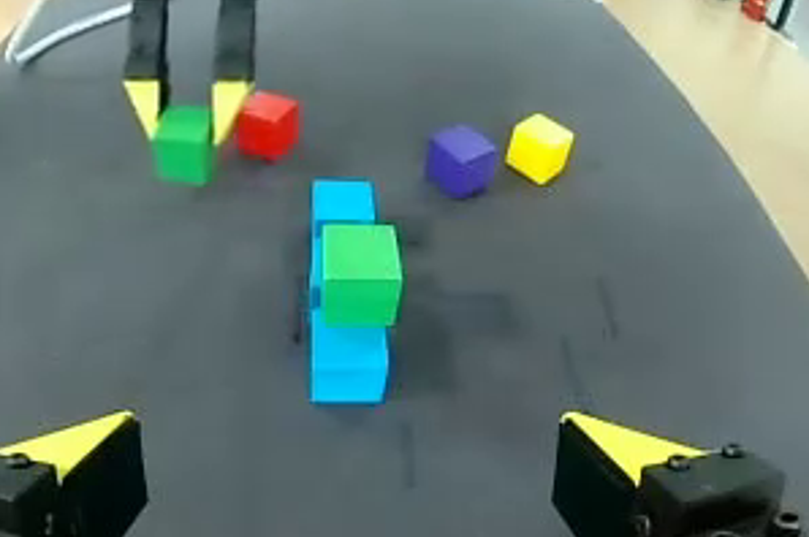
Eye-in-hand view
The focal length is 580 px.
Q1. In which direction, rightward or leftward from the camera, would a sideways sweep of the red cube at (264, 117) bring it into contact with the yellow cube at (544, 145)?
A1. rightward

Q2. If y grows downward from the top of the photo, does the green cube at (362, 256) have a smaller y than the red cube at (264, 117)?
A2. no

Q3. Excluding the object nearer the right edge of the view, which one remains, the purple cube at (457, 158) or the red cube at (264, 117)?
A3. the red cube

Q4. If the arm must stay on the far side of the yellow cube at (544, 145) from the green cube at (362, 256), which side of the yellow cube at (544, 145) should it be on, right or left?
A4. right

